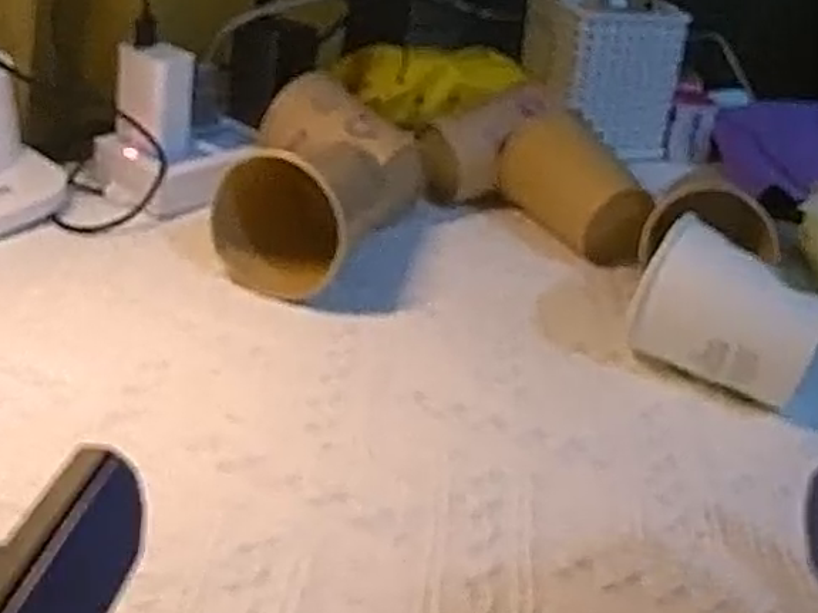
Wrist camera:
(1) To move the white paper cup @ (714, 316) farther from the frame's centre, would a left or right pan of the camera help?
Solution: Left
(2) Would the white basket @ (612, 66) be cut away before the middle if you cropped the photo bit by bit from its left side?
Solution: No
